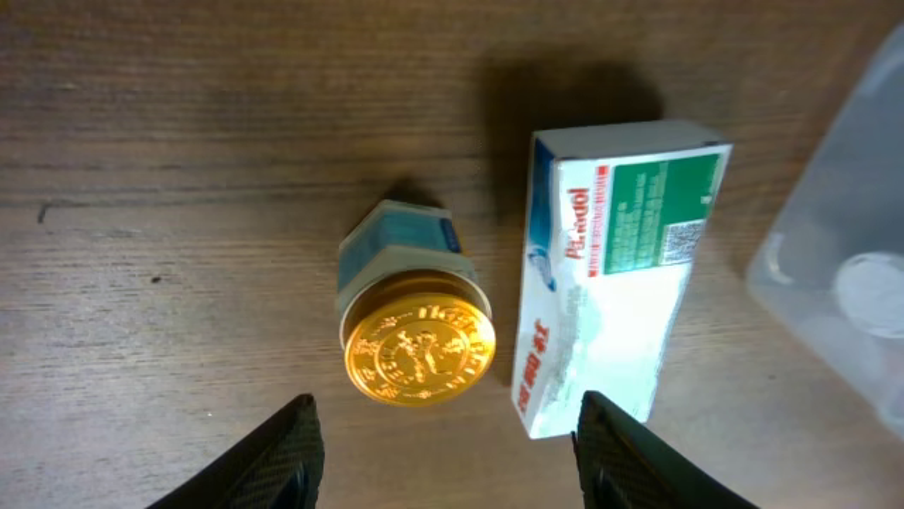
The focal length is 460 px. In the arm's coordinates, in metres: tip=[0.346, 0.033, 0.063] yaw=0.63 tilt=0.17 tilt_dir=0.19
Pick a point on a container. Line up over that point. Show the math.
Container: at (413, 304)
Where the gripper would land: (436, 344)
Gap right in the picture ≈ -0.006 m
Gap up in the picture ≈ 0.013 m
Picture right, in the arm's axes = (cos(yaw), sin(yaw)) = (cos(0.63), sin(0.63)) = (0.808, 0.589)
Picture up, in the arm's axes = (-sin(yaw), cos(yaw)) = (-0.589, 0.808)
Move = gap right * picture right + gap up * picture up = -0.006 * (0.808, 0.589) + 0.013 * (-0.589, 0.808) = (-0.013, 0.007) m
New position = tip + move = (0.346, 0.033) + (-0.013, 0.007) = (0.333, 0.040) m
Distance to move = sqrt((-0.013)^2 + 0.007^2) = 0.015 m
Already lined up (within 0.02 m)? 0.015 < 0.02, so yes
